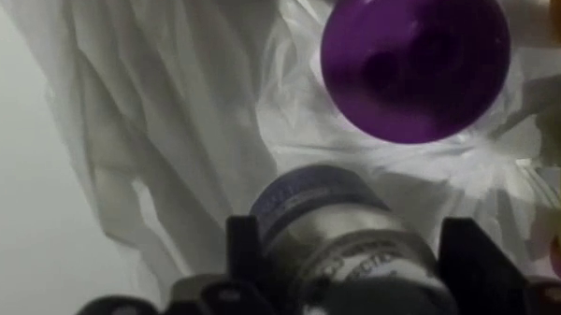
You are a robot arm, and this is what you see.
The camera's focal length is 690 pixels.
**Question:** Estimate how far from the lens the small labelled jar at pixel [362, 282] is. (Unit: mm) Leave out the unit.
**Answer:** 137

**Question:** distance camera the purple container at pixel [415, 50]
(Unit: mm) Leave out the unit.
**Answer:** 170

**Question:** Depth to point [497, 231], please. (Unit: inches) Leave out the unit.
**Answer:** 9

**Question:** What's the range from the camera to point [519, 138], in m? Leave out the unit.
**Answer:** 0.23

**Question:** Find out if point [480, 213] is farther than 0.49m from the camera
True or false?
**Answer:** false

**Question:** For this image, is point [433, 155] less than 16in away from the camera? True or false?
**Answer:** true

